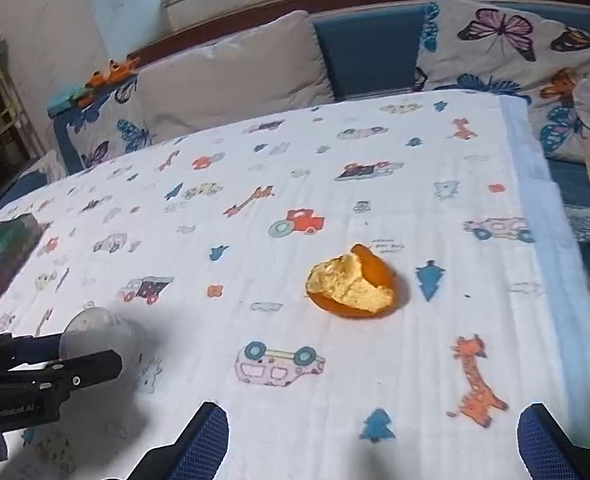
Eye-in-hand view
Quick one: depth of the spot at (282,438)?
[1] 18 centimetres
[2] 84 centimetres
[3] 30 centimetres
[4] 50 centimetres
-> [1]
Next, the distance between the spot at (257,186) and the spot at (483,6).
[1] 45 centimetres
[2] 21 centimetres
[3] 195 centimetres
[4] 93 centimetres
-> [4]
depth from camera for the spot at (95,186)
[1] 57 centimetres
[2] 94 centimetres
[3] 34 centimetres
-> [1]
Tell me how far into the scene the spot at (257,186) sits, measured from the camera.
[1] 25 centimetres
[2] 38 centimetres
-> [2]
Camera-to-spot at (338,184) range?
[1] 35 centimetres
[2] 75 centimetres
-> [1]
